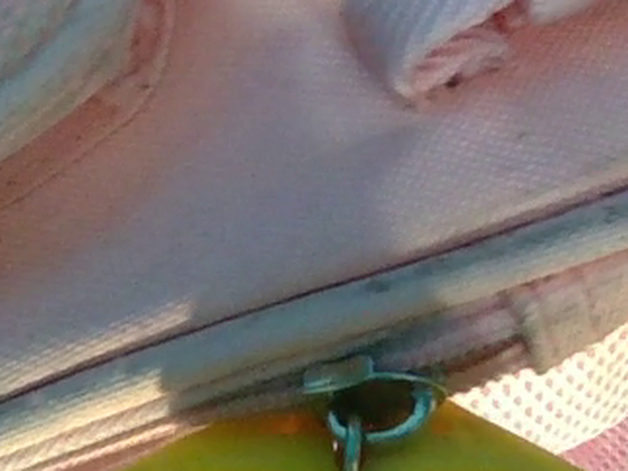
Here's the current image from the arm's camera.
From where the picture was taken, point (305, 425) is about 8 cm away.
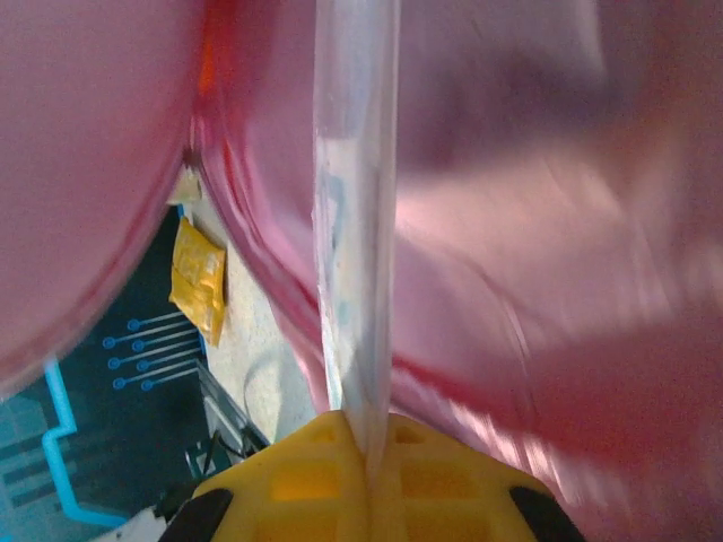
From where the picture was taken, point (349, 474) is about 7 cm away.
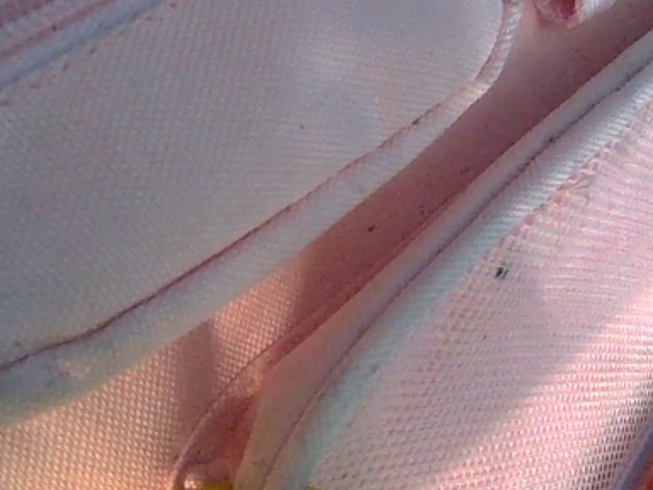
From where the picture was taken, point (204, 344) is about 9 cm away.
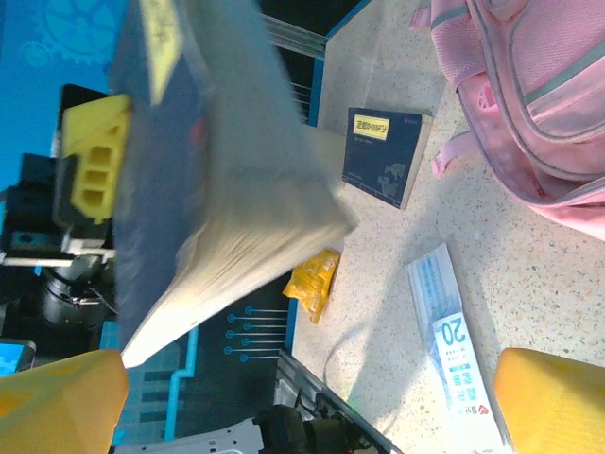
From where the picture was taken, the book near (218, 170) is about 8 cm away.
